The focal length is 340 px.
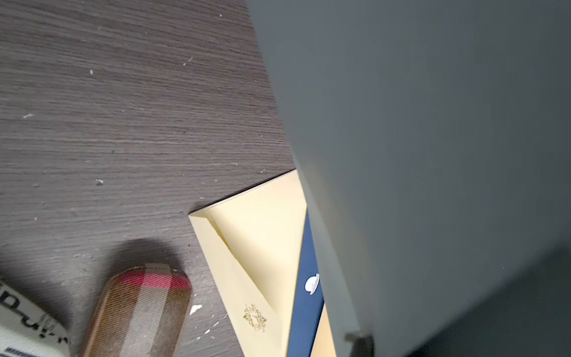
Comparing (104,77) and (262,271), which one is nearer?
(104,77)

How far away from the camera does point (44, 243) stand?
0.28m

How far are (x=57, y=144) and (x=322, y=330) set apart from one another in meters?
0.30

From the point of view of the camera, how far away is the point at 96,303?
0.987 ft

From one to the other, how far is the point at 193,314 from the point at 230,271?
53 mm

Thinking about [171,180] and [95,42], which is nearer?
[95,42]

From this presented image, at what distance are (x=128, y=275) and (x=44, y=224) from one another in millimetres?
60

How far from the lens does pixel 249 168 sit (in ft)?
1.06

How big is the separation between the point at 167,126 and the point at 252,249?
0.419ft

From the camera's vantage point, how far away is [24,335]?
25.3 cm

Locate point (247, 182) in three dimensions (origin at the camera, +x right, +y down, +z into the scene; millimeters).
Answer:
(-31, 3, 324)

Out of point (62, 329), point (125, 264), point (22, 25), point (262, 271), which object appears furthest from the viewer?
point (262, 271)

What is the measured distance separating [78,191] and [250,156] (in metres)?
0.12

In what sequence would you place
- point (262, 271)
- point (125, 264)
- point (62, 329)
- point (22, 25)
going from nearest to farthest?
point (22, 25), point (62, 329), point (125, 264), point (262, 271)

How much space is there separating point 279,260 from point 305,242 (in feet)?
0.10

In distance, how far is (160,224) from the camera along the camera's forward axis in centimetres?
30.3

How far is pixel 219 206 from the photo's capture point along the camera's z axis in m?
0.32

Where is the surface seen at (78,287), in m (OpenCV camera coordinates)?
(-0.144, 0.074, 0.293)

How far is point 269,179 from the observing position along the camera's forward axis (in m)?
0.33

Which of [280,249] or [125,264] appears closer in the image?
[125,264]

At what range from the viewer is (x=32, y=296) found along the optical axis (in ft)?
0.93

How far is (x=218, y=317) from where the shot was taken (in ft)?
1.14

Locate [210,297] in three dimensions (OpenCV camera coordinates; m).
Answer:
(-0.063, 0.102, 0.340)
